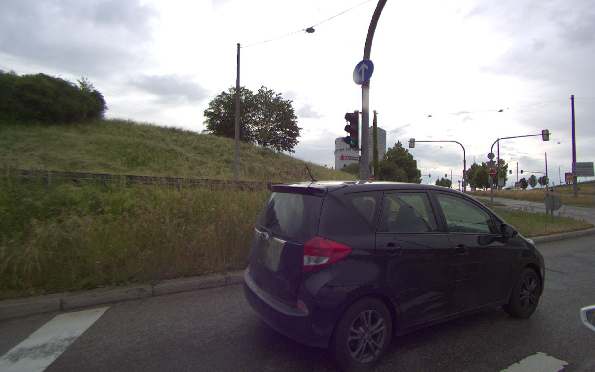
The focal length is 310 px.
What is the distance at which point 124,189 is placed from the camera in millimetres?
6705

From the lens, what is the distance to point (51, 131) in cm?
2308

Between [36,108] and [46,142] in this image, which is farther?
[36,108]

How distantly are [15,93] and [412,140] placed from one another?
114 ft

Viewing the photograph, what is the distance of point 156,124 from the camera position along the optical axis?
33.2m

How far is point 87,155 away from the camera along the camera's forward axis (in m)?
20.2

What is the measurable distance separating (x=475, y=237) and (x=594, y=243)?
27.7 ft

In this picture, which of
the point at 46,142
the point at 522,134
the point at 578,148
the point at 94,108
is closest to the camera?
the point at 46,142

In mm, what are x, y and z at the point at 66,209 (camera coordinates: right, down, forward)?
(-4295, 367, 5612)

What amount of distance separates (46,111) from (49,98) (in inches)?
53.0

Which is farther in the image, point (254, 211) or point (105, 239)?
point (105, 239)

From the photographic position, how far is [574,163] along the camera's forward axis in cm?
3498

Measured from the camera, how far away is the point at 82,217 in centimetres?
532

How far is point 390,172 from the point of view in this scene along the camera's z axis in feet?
157

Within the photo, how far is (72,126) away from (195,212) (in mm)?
26696

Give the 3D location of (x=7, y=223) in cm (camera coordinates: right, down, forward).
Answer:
(-446, 52, 465)

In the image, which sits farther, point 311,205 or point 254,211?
point 254,211

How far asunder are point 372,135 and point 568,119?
2212cm

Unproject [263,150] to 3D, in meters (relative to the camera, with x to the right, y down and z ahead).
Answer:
(-4.54, -4.47, 37.99)

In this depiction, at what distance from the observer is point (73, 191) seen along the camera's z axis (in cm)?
587

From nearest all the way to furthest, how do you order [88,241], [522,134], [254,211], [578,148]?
[254,211] < [88,241] < [522,134] < [578,148]

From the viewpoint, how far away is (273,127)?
45165 mm

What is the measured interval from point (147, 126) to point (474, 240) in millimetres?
34441
